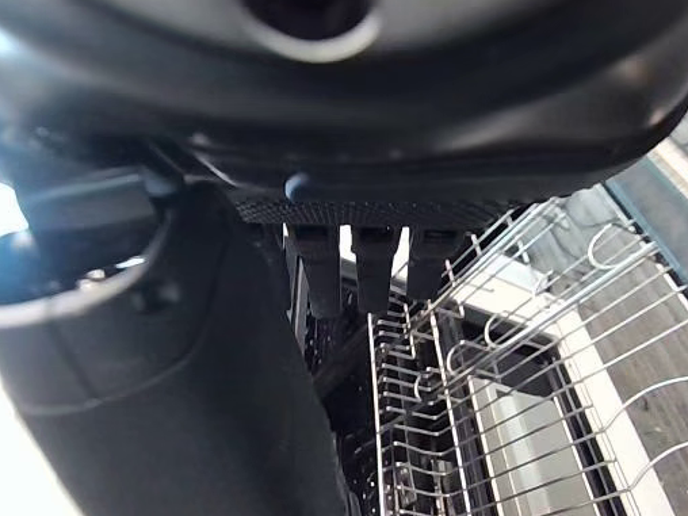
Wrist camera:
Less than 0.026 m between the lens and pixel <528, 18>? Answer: no
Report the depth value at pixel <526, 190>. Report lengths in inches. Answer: 2.6 in or so.
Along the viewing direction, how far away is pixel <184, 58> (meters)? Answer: Looks like 0.046 m.
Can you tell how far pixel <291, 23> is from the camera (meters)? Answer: 0.045 m or so.
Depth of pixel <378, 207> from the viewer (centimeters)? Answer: Depth: 8.1 cm.
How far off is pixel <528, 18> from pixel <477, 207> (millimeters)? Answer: Close to 38 mm.
